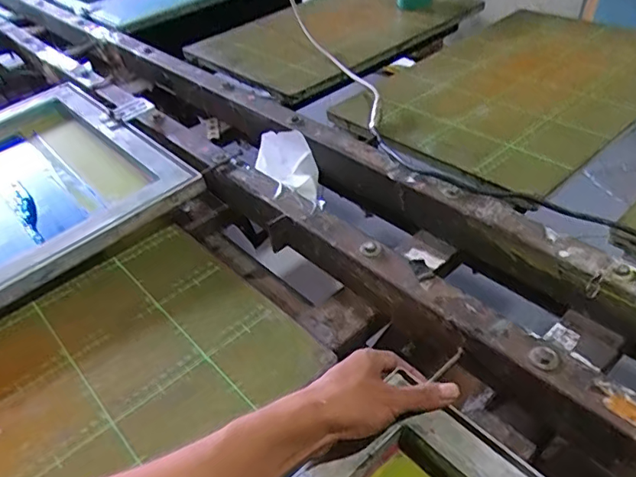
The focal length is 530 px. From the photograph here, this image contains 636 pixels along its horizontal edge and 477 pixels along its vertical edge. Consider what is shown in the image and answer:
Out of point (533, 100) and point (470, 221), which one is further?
point (533, 100)

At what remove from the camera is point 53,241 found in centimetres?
61.4

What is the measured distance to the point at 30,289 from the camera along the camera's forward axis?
586 mm

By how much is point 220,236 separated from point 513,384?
442 mm

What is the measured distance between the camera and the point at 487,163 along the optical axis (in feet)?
2.40

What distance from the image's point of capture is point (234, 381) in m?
0.51

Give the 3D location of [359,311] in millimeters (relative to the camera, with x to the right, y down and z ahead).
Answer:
(46, 80, 575)

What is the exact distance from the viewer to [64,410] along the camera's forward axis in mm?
488

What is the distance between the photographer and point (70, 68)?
3.622ft

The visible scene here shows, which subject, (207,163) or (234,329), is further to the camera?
(207,163)

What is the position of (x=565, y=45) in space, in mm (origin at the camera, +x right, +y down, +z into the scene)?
(467, -365, 993)

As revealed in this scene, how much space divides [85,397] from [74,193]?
1.169ft

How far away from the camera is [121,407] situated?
19.10 inches

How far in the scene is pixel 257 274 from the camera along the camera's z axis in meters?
0.69

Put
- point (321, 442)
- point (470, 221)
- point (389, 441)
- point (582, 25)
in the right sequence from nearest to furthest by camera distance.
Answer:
1. point (321, 442)
2. point (389, 441)
3. point (470, 221)
4. point (582, 25)

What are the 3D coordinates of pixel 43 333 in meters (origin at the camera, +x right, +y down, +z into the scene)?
(-0.296, 0.103, 0.568)

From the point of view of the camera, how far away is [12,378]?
522 mm

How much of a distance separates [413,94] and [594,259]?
482 millimetres

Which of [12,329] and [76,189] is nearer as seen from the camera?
[12,329]

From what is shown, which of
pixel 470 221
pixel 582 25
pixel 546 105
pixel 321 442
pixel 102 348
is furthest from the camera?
pixel 582 25

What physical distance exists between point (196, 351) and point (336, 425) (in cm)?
20.9

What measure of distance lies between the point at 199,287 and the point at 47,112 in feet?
1.91

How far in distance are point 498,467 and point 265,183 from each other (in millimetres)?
446
